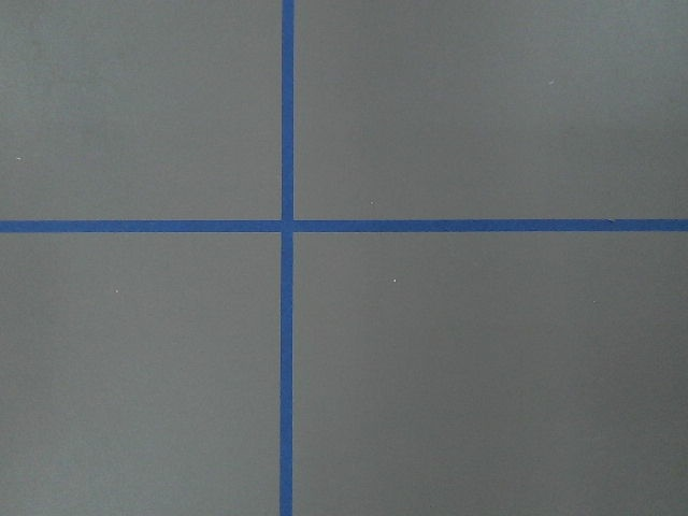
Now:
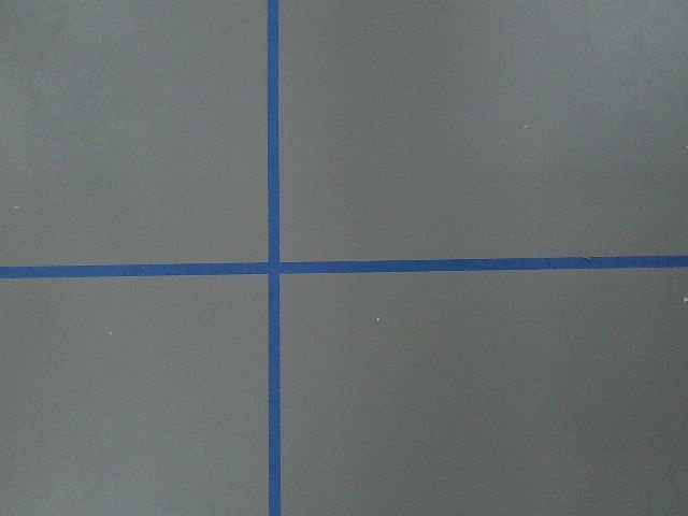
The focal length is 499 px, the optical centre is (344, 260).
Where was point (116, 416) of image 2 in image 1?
[121, 377]
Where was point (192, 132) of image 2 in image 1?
[203, 83]
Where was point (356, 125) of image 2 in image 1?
[375, 78]
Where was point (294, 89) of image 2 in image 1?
[310, 39]
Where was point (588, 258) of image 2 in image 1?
[614, 220]
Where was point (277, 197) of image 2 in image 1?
[291, 152]
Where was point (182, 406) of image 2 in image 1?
[190, 368]
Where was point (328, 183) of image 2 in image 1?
[345, 138]
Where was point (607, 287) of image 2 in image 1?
[633, 251]
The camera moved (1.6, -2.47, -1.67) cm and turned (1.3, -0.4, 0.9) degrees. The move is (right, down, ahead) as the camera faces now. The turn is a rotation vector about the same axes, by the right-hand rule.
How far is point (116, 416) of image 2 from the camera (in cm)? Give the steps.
Match in image 1: (121, 377)
Lens distortion: small
Corrected for the turn = (121, 377) rotated by (-1.3, 0.4, -0.9) degrees = (126, 392)
Disparity in y = 392 - 416 = -24 px
Pixels from centre = 392 - 260 = 132 px
Depth = (focal length · move down - pixels from centre · move ahead) / disparity = (499 · (-2.47) - 132 · (-1.67)) / (-24) = (-1232.53 - (-220.44)) / (-24) = -1012.09 / (-24) = 42.2 cm
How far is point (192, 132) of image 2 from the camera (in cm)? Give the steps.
Match in image 1: (203, 83)
Lens distortion: small
Corrected for the turn = (203, 83) rotated by (-1.3, 0.4, -0.9) degrees = (205, 98)
Disparity in y = 98 - 132 = -34 px
Pixels from centre = 98 - 260 = -162 px
Depth = (focal length · move down - pixels from centre · move ahead) / disparity = (499 · (-2.47) - (-162) · (-1.67)) / (-34) = (-1232.53 - 270.54) / (-34) = -1503.07 / (-34) = 44.2 cm
